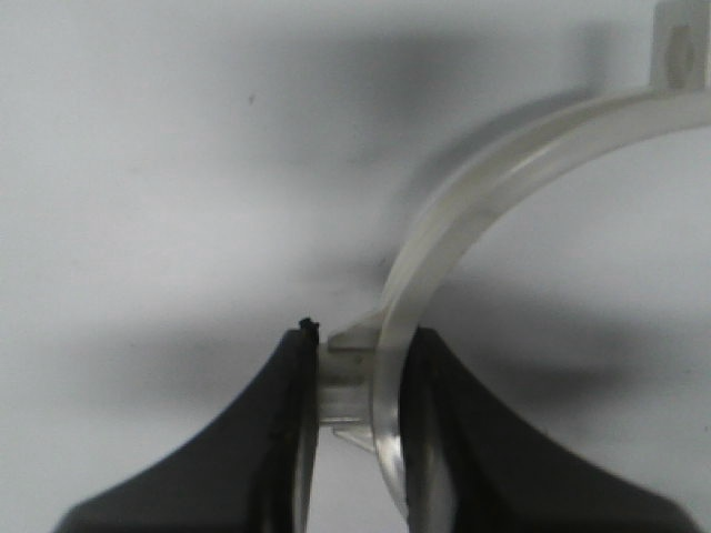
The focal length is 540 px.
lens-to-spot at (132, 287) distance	139 mm
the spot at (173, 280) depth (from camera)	139 mm
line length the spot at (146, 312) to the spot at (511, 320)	96 mm
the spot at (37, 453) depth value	146 mm
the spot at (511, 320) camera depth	147 mm
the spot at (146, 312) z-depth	140 mm
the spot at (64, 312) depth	139 mm
